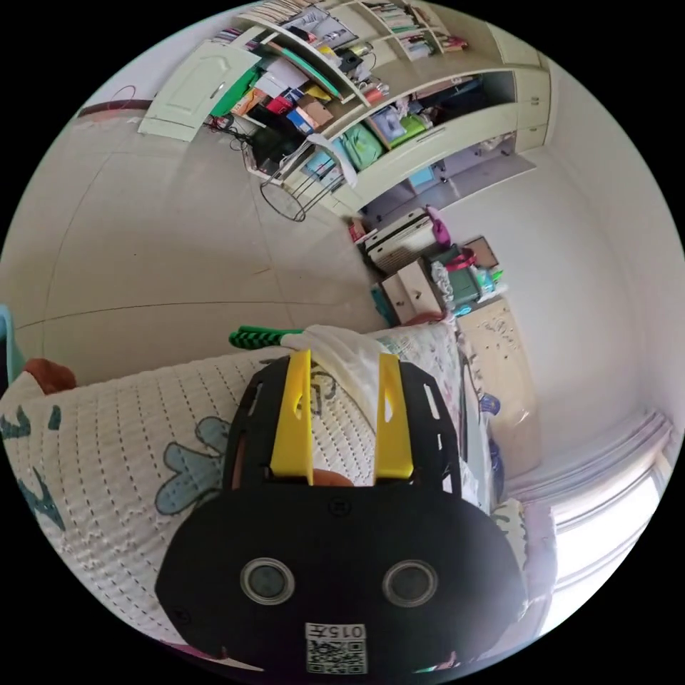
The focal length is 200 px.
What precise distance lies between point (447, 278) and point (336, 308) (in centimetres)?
127.0

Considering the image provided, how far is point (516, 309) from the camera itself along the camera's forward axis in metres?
1.836

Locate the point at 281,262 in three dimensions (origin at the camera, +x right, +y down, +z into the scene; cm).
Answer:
(-39.7, -52.2, 110.8)

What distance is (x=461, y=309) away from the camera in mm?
1750

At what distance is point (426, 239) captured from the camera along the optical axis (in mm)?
1852

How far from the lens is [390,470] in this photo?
62mm

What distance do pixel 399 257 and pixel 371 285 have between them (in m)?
0.505

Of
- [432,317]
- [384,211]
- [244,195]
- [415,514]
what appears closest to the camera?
[415,514]

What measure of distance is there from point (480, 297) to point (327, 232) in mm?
1723

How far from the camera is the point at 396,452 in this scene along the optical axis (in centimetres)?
6.7

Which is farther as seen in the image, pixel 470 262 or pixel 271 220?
pixel 470 262

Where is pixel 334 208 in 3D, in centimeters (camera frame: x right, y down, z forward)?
(-15.3, -167.7, 204.4)

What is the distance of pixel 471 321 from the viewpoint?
2.069 m

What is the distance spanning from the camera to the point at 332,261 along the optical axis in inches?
63.52

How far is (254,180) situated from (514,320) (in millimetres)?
2988

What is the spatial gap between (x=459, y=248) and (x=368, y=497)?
91.59 inches

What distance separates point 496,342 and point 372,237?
1.928 meters

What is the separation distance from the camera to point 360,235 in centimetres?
218.2

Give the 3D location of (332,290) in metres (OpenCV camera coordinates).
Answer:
(-0.106, -0.438, 1.437)

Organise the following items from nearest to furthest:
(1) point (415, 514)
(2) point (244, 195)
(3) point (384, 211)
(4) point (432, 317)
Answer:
1. (1) point (415, 514)
2. (2) point (244, 195)
3. (4) point (432, 317)
4. (3) point (384, 211)

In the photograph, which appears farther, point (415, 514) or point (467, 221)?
point (467, 221)

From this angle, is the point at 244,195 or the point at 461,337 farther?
the point at 461,337

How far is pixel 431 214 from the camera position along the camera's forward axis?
168.5 centimetres
